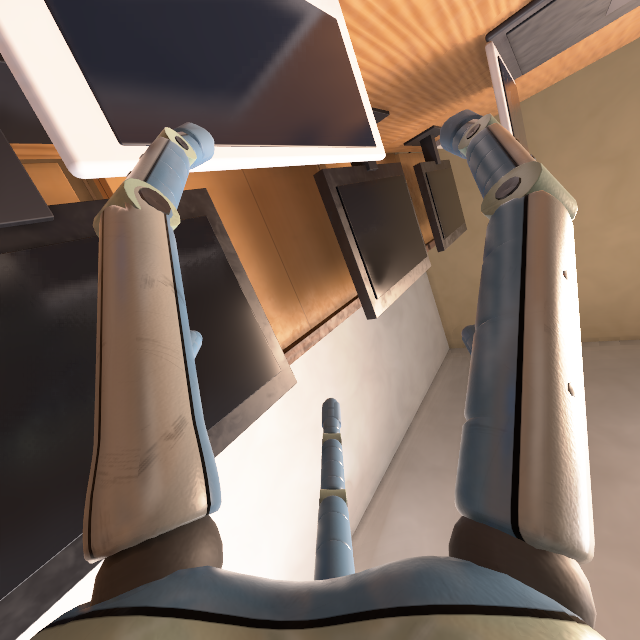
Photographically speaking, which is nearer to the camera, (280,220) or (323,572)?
(323,572)

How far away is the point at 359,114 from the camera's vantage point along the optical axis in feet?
1.279

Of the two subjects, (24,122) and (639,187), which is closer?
(24,122)

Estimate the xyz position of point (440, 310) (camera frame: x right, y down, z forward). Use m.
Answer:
(1.586, -0.125, 3.613)

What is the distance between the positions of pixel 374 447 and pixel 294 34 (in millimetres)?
2431

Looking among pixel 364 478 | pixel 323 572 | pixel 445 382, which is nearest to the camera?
pixel 323 572

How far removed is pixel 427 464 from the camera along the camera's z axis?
7.348ft

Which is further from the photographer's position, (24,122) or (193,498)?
(24,122)

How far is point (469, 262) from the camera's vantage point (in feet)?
10.379

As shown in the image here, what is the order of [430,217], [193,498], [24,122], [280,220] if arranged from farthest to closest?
1. [430,217]
2. [280,220]
3. [24,122]
4. [193,498]

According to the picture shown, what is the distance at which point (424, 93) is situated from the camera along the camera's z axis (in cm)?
90.1

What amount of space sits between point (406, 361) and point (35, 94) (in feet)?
9.637

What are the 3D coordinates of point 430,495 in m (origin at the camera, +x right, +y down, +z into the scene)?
(0.803, 1.275, 1.994)

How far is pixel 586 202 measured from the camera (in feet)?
7.910

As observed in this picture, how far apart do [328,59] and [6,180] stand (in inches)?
16.43

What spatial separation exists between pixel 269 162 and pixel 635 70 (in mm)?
3334

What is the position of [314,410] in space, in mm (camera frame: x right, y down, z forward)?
(-37, 602, 1828)

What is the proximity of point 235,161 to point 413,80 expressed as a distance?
840 millimetres

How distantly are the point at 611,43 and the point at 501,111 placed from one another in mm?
1162

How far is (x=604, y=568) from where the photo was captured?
133.4cm

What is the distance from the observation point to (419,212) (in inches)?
68.96

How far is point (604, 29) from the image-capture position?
1.008m

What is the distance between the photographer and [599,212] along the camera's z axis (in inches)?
94.13
